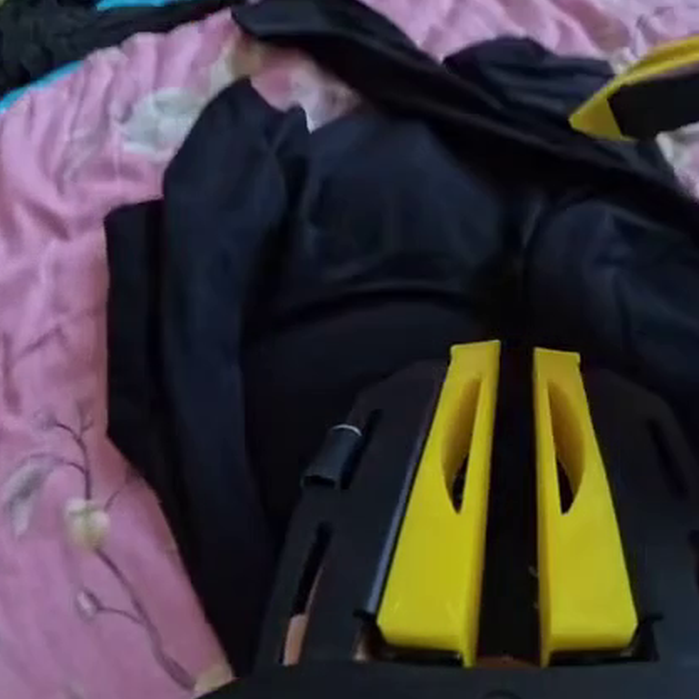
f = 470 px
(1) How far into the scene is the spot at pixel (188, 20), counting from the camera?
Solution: roughly 54.2 centimeters
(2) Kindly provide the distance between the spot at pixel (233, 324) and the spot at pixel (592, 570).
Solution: roughly 23.9 centimeters
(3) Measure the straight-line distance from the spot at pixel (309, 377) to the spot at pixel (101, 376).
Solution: roughly 15.3 centimeters
